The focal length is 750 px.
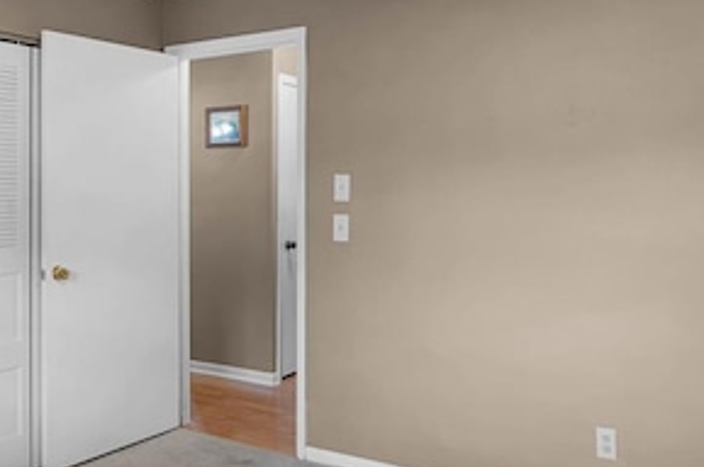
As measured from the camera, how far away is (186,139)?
13.3 ft

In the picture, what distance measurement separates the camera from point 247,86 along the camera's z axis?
4.94m

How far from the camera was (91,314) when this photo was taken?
3.56 meters

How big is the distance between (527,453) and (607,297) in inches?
28.4

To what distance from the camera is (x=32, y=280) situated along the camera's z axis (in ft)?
11.2

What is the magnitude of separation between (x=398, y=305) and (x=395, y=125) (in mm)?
805

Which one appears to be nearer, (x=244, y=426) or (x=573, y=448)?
(x=573, y=448)

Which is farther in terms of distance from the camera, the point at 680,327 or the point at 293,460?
the point at 293,460

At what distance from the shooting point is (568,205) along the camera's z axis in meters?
2.96

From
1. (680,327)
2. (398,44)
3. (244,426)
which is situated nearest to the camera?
(680,327)

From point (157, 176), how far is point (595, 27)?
2.28 meters

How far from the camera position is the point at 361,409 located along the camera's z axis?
11.4 ft

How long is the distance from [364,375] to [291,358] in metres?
1.76

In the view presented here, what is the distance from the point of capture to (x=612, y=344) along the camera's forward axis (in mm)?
2893

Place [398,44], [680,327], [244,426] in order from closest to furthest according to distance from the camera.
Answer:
1. [680,327]
2. [398,44]
3. [244,426]

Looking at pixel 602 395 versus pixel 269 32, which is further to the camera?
pixel 269 32

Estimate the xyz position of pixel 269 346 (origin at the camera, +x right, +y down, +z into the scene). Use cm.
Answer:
(-56, 74, 497)

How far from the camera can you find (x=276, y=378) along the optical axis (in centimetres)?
497

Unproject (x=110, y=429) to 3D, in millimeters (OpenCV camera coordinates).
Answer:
(-1194, 959, 3676)

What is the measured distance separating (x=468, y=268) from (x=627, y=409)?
80 centimetres

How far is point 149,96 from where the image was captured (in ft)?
12.6

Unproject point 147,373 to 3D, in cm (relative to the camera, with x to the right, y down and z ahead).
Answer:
(-107, 72, 387)

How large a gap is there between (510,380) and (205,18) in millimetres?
2378
